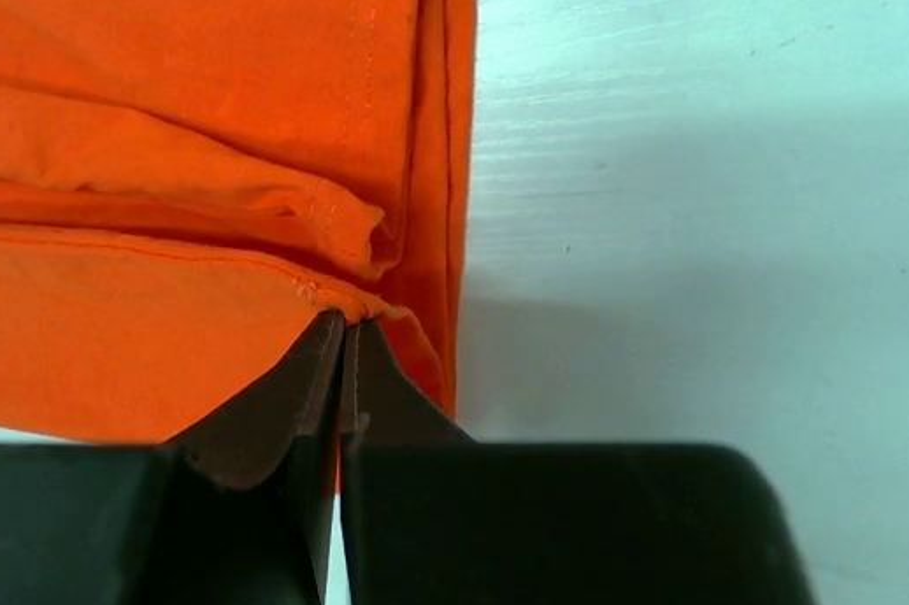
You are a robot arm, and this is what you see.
**Question:** Is the orange cloth at (x=141, y=72) at a distance of less than 8 inches from the tips of the gripper fingers? Answer yes or no.
**Answer:** Yes.

